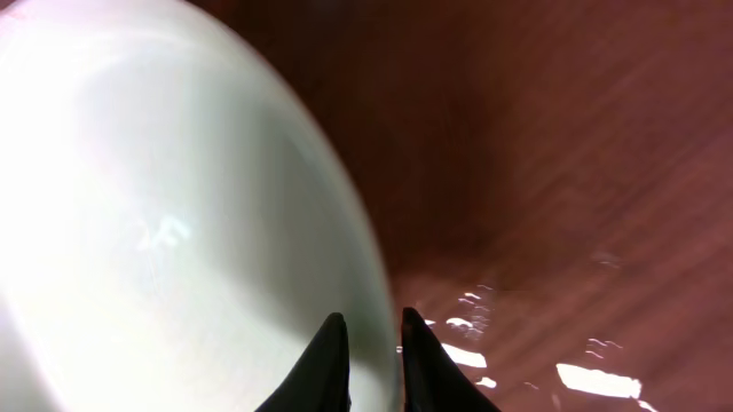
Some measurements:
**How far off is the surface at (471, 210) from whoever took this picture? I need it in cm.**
10.9 cm

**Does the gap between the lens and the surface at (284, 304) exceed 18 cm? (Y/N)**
N

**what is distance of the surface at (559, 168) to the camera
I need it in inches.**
4.0 in

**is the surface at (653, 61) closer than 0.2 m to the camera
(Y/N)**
Y

